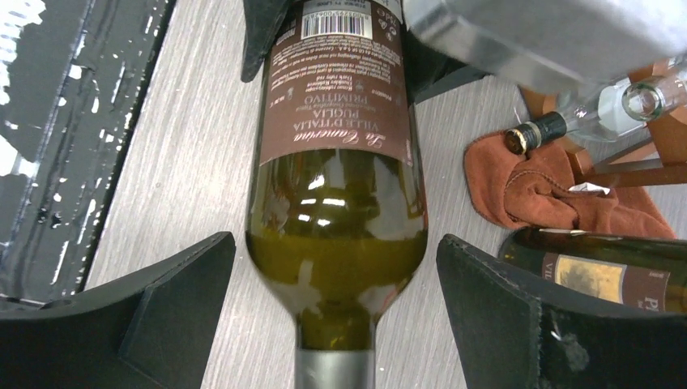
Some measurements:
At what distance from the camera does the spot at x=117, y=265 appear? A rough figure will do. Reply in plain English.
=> Roughly 32cm from the viewpoint.
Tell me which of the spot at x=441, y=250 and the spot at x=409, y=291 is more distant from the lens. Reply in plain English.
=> Farther: the spot at x=409, y=291
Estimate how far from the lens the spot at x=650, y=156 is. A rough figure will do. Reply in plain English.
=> Depth: 38cm.
